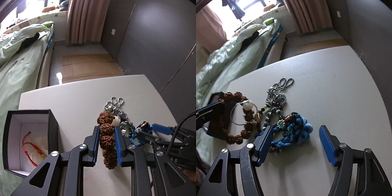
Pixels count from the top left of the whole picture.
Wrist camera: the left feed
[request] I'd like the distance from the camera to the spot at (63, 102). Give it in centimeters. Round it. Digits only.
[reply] 21
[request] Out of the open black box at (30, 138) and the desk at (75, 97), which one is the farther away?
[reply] desk
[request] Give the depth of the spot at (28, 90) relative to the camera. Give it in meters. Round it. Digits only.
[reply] 0.27
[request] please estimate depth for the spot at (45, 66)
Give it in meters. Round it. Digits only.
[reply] 0.61
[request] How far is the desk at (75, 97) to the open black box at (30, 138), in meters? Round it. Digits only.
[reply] 0.15
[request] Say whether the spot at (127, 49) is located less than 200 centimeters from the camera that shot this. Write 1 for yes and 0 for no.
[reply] 1
